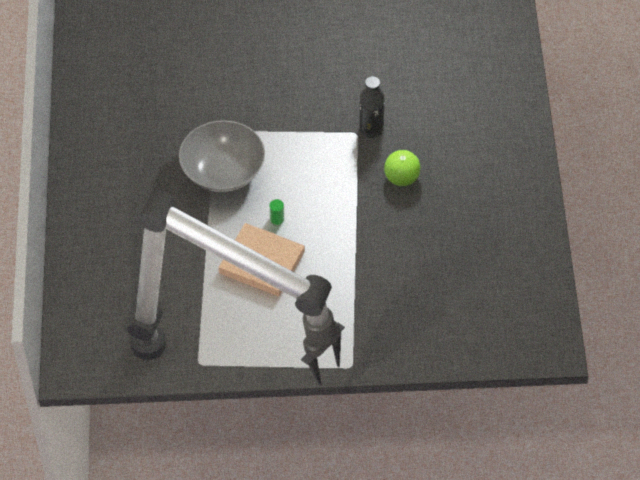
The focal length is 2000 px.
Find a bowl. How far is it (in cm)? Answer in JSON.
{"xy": [222, 155], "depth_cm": 436.0}
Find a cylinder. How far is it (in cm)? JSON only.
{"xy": [277, 211], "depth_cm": 421.9}
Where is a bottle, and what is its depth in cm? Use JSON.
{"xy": [372, 109], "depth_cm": 431.1}
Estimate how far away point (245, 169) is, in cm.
433.6
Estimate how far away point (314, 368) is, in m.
3.85
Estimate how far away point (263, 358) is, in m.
4.07
